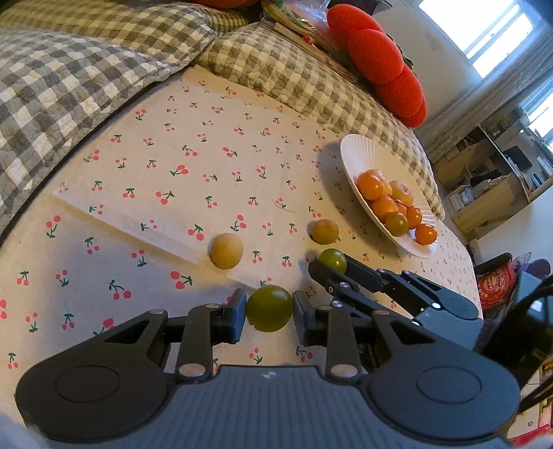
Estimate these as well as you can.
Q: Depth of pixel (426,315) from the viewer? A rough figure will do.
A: It's about 15 centimetres away.
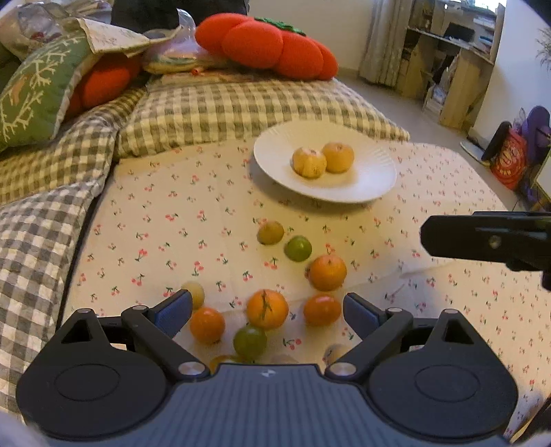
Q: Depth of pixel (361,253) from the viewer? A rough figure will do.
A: It's about 30 centimetres away.
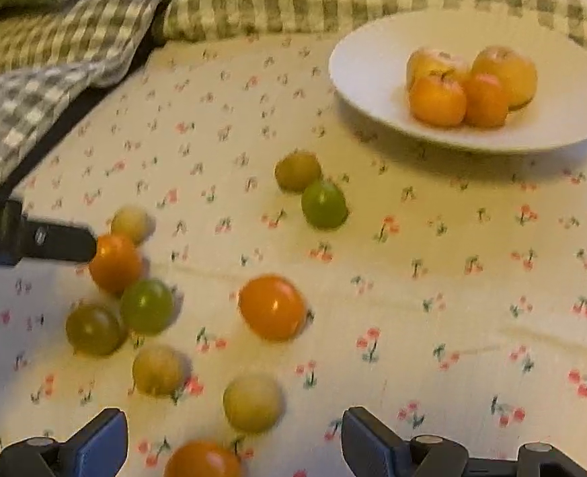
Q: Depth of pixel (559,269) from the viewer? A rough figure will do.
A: It's about 25 centimetres away.
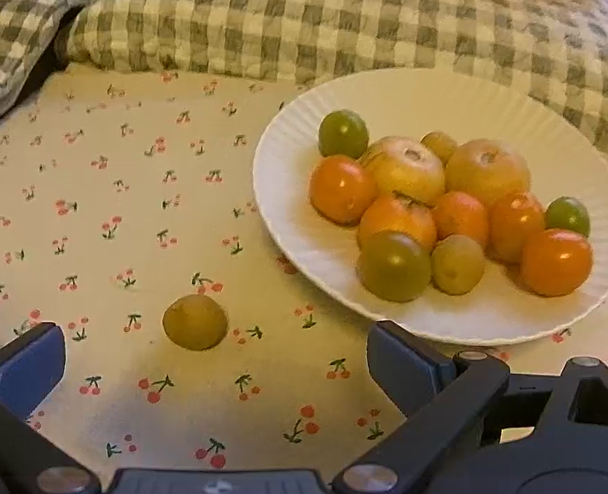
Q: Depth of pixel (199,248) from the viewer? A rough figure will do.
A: It's about 29 centimetres away.
